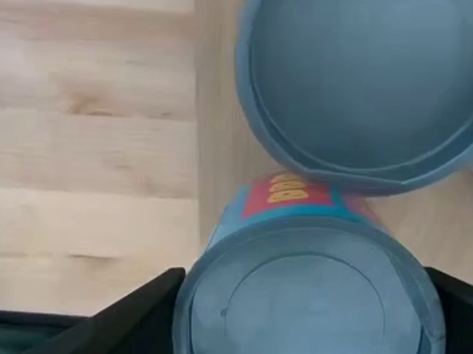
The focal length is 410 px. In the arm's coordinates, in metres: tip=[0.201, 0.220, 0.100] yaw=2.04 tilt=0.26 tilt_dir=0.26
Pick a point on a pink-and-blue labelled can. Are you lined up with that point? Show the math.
Pink-and-blue labelled can: pixel (309, 328)
Spot straight below the gripper: (306, 282)
Offset right in the picture: about 0.000 m
Offset up in the picture: about 0.002 m
Picture right, in the arm's axes = (cos(yaw), sin(yaw)) = (cos(2.04), sin(2.04)) = (-0.452, 0.892)
Picture up, in the arm's axes = (-sin(yaw), cos(yaw)) = (-0.892, -0.452)
Move = offset right * picture right + offset up * picture up = 0.000 * (-0.452, 0.892) + 0.002 * (-0.892, -0.452) = (-0.002, -0.001) m
Goal = tip + move = (0.201, 0.220) + (-0.002, -0.001) = (0.199, 0.219) m
Distance to move = sqrt((-0.002)^2 + (-0.001)^2) = 0.002 m
Lined up (within 0.02 m)? 0.002 < 0.02, so yes
